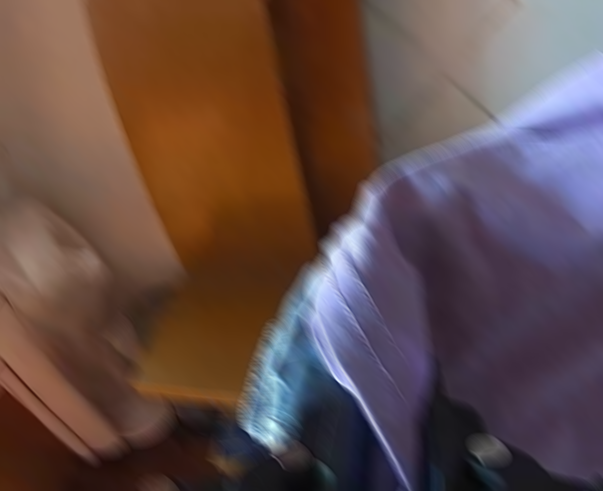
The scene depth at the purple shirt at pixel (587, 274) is 4.7 inches.
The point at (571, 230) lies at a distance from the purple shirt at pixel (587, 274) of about 0.6 inches.
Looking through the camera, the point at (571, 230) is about 4.7 inches away.
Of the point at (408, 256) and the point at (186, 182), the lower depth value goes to the point at (408, 256).
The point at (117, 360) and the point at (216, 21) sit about 32.4 inches from each other.
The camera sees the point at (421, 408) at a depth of 3.7 inches.
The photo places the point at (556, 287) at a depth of 4.7 inches.
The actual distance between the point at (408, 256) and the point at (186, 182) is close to 23.9 inches.
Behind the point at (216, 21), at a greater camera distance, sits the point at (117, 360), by 19.1 inches.
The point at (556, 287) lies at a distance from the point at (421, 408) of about 2.5 inches.
